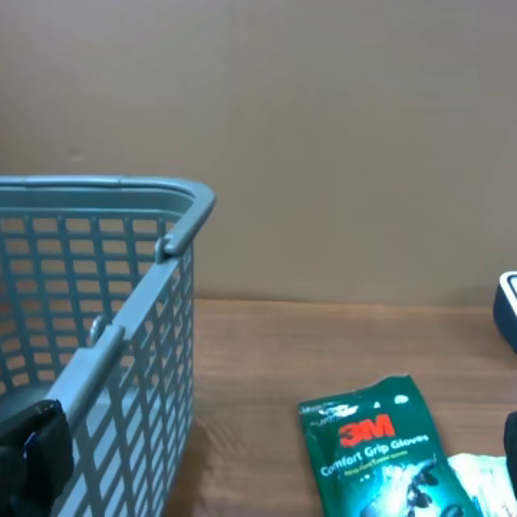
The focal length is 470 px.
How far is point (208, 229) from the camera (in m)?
0.75
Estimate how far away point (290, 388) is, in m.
0.60
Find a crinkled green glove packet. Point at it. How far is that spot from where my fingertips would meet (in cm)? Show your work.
Where the fingertips would meet: at (291, 424), depth ≈ 9.5 cm
Crinkled green glove packet: at (385, 476), depth ≈ 43.4 cm
Ahead = object depth - fingertip depth = 43.4 - 9.5 = 33.9 cm
Right of the fingertips ≈ 8.5 cm
Down from the fingertips ≈ 16.9 cm
Straight-line distance = √(ahead² + right² + down²) = √(33.9² + 8.5² + 16.9²) = 38.8 cm
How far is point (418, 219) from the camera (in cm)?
71.8
